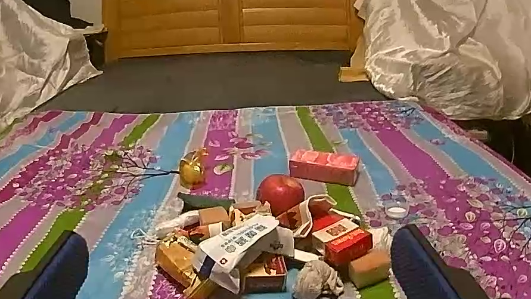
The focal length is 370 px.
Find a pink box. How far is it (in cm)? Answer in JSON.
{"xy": [325, 167], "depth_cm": 68.7}
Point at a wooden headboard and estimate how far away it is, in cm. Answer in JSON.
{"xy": [231, 6], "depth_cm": 196.0}
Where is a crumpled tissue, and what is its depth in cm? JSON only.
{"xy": [314, 280], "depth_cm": 38.6}
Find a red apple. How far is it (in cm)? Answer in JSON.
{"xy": [281, 193], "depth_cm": 56.6}
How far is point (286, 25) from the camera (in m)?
1.968
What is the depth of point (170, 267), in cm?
42.9
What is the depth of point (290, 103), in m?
1.195
